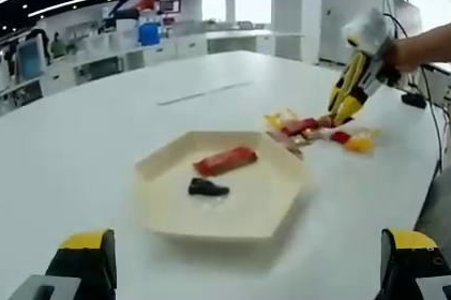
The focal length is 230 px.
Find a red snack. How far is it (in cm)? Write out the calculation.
Pixel: (216, 164)
Edge pixels: (197, 171), (254, 152)
Apparent size = sqrt((254 - 197)^2 + (171 - 152)^2) = 60 px
True size ≈ 8.6 cm
Depth = focal length * true size / apparent size = 230 * 8.6 / 60 = 33.0 cm
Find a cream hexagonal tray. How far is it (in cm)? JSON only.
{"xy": [266, 185], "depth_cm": 28.2}
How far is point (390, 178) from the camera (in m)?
0.290
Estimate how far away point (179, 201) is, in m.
0.254
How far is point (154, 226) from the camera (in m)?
0.195
